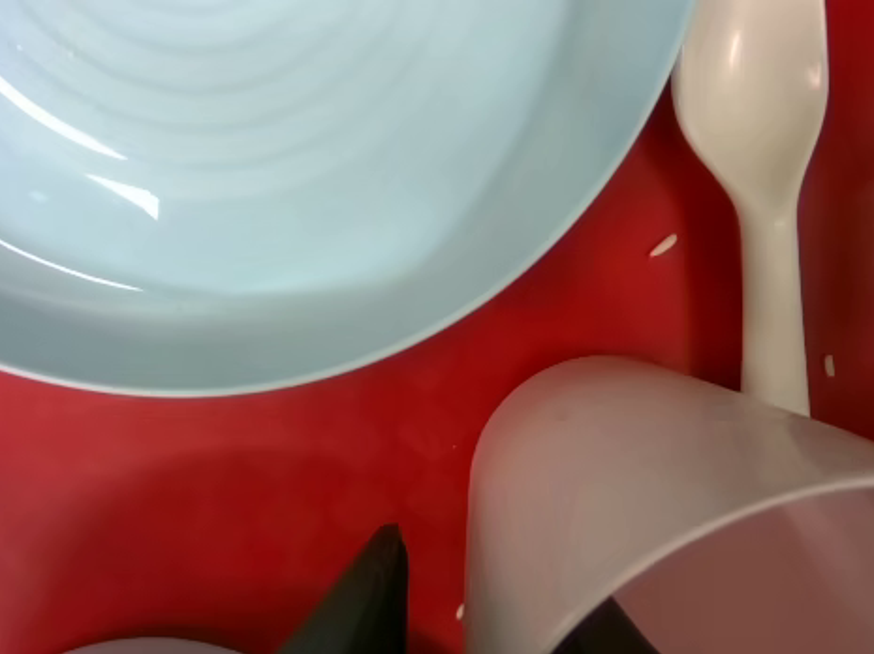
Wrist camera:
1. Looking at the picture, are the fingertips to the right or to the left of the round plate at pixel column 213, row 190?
right
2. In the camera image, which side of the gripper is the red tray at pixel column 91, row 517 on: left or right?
left
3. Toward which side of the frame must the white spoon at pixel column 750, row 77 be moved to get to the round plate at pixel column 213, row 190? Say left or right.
left
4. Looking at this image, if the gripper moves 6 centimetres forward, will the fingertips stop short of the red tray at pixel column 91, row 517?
no
